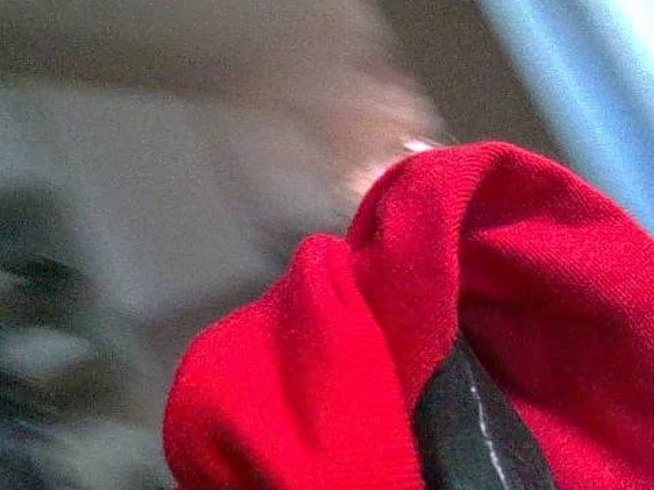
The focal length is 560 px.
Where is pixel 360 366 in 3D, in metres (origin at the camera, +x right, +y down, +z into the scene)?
(0.004, 0.013, 0.059)

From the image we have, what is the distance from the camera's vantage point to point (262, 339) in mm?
65

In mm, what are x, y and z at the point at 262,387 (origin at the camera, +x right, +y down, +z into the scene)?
(-7, 15, 59)

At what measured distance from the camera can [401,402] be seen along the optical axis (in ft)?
0.191

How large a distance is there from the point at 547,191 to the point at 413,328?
0.032m

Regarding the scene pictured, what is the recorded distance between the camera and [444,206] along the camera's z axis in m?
0.069

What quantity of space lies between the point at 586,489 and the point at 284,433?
0.049 metres

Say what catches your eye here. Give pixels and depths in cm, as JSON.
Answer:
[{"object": "red cloth", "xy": [544, 305], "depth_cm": 7.7}]

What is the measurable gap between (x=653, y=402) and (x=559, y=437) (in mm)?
14

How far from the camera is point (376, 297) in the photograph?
0.068 m

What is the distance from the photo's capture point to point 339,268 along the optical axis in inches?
2.80

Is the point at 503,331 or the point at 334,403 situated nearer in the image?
the point at 334,403

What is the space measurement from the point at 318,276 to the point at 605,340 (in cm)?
4.0

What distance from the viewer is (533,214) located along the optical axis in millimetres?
79

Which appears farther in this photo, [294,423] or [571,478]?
[571,478]

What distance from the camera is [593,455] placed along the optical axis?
0.079m

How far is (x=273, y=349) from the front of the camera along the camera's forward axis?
6.3cm
